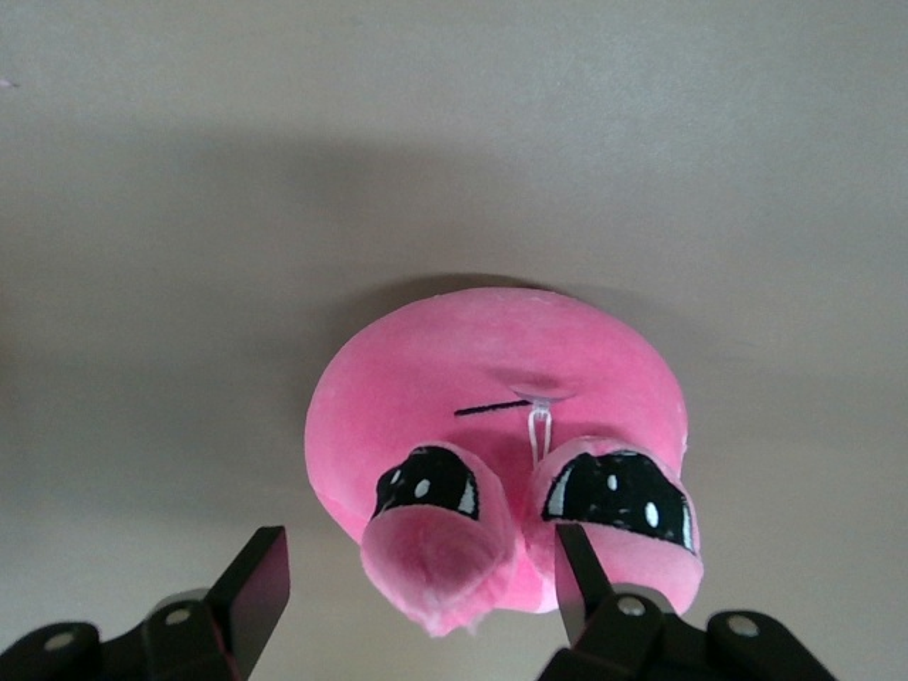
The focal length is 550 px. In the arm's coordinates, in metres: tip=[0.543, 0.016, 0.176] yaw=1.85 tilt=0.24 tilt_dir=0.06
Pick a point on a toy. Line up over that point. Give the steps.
Toy: pixel (487, 417)
Going straight down, the gripper lands at: (421, 542)
Offset right in the image ≈ 0.020 m
Offset up in the image ≈ 0.015 m
Image right, in the arm's axes = (cos(yaw), sin(yaw)) = (cos(1.85), sin(1.85)) = (-0.276, 0.961)
Image up, in the arm's axes = (-sin(yaw), cos(yaw)) = (-0.961, -0.276)
Move = offset right × image right + offset up × image up = 0.020 × (-0.276, 0.961) + 0.015 × (-0.961, -0.276) = (-0.020, 0.015) m
New position = tip + move = (0.543, 0.016) + (-0.020, 0.015) = (0.523, 0.031) m
Length of the move = √((-0.020)² + 0.015²) = 0.025 m
Already lined up (within 0.02 m)? 0.025 ≥ 0.02, so no
